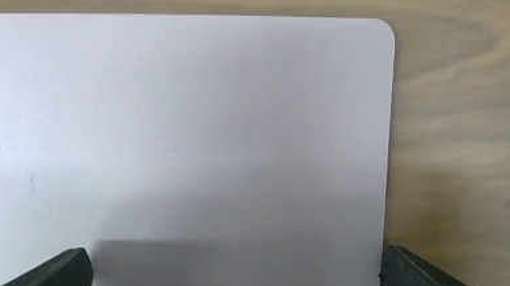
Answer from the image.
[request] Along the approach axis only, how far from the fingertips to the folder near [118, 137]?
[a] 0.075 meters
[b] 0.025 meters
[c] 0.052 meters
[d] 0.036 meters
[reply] [d] 0.036 meters
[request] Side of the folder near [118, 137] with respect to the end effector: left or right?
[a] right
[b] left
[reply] [b] left
